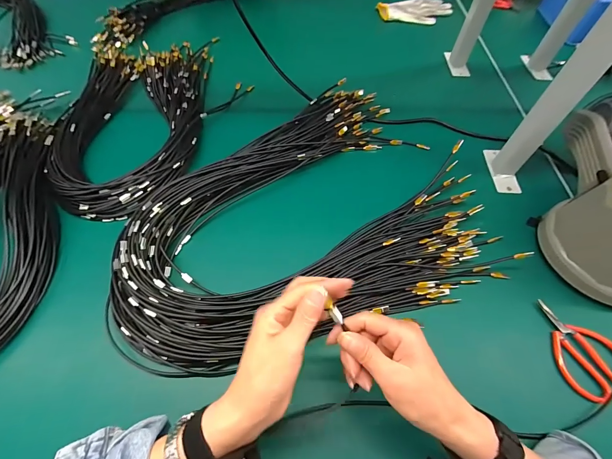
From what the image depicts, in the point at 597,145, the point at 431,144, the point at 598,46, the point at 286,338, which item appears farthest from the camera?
the point at 431,144

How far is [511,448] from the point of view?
224 mm

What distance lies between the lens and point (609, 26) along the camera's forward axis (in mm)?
324

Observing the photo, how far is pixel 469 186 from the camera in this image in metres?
0.492

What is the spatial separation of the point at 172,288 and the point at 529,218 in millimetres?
527

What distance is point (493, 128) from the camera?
1.918 ft

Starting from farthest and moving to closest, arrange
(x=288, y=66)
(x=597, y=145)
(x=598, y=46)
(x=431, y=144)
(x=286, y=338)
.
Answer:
(x=288, y=66) → (x=431, y=144) → (x=597, y=145) → (x=598, y=46) → (x=286, y=338)

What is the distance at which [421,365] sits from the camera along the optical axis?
0.232 meters

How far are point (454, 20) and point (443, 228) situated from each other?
703mm

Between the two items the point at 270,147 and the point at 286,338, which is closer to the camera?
the point at 286,338

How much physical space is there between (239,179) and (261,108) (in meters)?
0.248

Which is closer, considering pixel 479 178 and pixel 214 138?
pixel 479 178

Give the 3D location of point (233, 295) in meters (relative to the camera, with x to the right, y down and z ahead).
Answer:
(-0.097, 0.089, 0.392)

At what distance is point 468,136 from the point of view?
538 mm

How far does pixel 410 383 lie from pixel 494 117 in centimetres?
59.3

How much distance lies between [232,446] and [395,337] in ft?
0.502

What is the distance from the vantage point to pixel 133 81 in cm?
66.5

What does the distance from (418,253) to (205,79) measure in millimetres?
609

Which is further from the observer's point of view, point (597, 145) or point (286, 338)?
point (597, 145)

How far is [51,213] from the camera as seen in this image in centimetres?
46.0

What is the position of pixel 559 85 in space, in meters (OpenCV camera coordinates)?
(0.335, -0.190, 0.386)

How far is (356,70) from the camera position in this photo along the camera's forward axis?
0.691 metres

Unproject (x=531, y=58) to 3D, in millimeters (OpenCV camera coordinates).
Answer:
(526, -397, 681)
